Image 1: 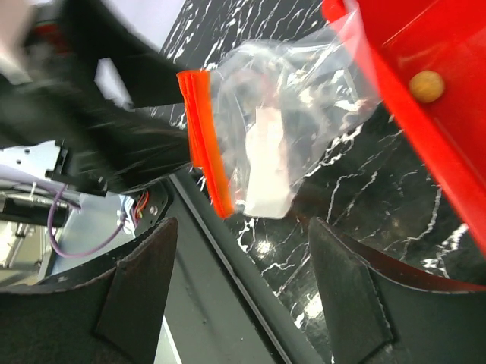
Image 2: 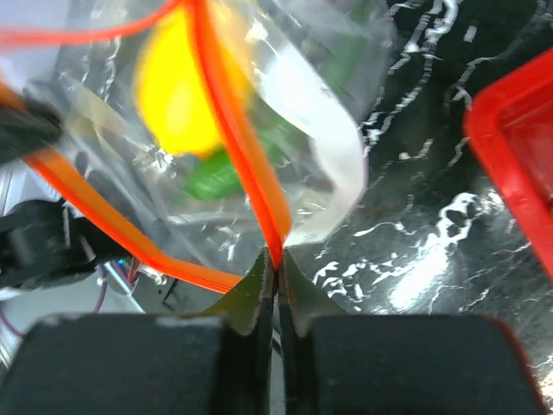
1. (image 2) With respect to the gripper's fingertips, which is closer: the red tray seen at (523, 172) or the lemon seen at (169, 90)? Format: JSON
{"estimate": "lemon"}
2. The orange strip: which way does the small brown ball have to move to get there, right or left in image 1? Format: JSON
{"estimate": "left"}
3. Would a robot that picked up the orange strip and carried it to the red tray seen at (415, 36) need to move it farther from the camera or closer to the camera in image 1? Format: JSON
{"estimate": "farther"}
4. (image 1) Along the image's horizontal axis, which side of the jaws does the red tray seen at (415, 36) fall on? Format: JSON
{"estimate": "right"}
